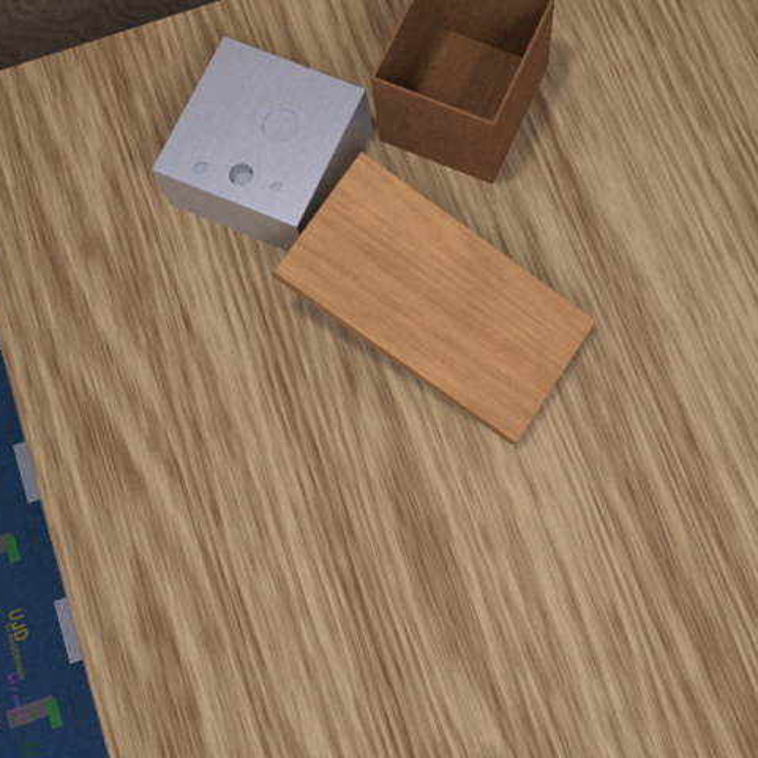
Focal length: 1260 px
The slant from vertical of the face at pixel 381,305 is 74°.
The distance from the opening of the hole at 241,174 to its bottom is 1.5 cm.
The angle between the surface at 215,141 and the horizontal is 0°.
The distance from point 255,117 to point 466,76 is 17.9 cm.
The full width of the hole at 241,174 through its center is 1.8 cm.
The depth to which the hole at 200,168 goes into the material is 0.5 cm.
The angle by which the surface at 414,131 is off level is 90°.
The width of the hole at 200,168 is 1.1 cm.
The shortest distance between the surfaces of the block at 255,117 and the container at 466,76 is 1.0 cm.
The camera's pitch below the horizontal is 73°.
